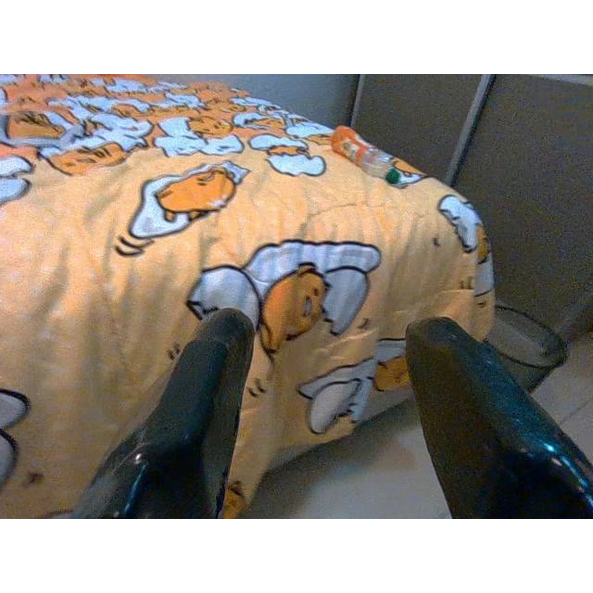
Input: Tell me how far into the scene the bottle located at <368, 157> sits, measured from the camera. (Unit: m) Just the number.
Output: 0.751
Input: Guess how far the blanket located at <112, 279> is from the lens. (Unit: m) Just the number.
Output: 0.404
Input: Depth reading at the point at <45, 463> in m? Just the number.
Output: 0.407
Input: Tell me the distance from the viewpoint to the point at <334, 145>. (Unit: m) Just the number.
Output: 0.793
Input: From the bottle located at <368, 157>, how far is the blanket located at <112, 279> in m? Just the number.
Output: 0.549
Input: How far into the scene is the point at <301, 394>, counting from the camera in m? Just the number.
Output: 0.618
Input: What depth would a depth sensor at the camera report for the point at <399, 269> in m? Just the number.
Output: 0.615
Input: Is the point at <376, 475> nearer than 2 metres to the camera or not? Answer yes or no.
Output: yes
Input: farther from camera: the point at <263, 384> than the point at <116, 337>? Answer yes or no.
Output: yes
